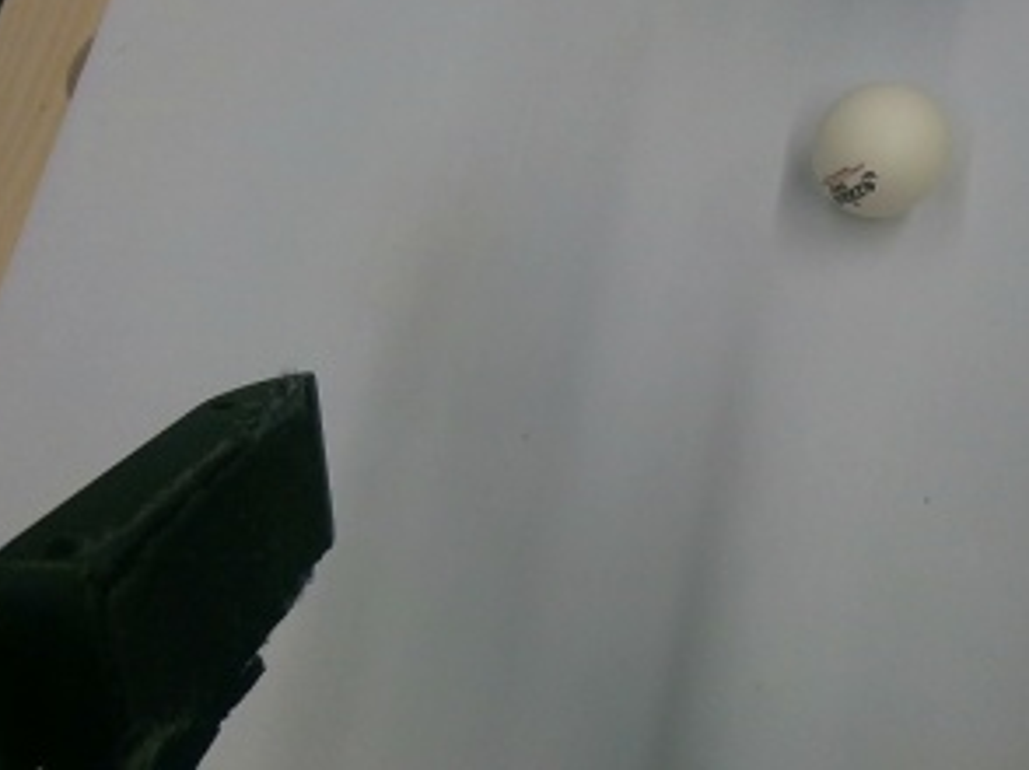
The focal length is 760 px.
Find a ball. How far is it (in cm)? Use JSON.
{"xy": [880, 148], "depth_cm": 21.6}
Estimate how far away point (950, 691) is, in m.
0.210
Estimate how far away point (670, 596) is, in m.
0.233
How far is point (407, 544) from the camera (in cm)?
25.7
